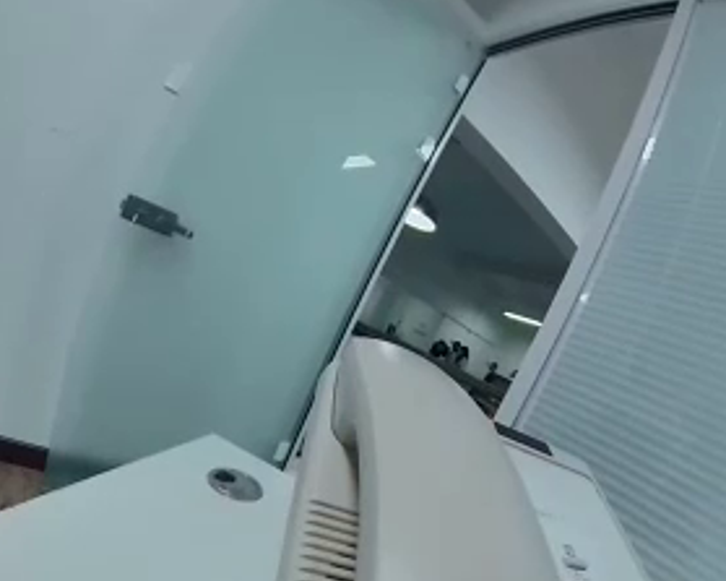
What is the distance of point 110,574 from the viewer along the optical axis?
20.7cm

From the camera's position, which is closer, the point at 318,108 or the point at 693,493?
the point at 693,493

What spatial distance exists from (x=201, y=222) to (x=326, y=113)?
1.899 ft

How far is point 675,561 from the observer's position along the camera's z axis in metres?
0.417

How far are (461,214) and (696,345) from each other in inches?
128.54

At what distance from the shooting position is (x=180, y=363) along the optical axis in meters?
1.288

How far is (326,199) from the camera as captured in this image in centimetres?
146.5

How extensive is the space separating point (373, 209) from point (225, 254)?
1.909 ft

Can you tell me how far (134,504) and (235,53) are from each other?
138.7 cm

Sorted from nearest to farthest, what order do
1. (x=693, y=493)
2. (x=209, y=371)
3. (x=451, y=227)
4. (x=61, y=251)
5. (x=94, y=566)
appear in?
(x=94, y=566), (x=693, y=493), (x=61, y=251), (x=209, y=371), (x=451, y=227)

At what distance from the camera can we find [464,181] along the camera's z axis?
3490 mm

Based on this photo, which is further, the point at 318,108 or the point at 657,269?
the point at 318,108

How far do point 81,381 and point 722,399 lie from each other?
1.675m

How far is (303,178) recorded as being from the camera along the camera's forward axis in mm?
1418

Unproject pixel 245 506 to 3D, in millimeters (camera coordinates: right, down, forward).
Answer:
(-129, 221, 364)

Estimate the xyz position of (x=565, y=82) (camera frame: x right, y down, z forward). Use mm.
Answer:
(1152, -1297, 2130)

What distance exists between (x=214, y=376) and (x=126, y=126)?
2.847ft

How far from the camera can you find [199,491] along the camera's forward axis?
1.168 ft

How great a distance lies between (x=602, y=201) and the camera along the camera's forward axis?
0.851 metres

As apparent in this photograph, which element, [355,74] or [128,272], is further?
[355,74]

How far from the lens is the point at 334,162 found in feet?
4.787

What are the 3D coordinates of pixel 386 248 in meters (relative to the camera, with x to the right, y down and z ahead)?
(0.094, -0.171, 1.619)

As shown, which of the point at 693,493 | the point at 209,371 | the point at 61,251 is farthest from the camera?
the point at 209,371
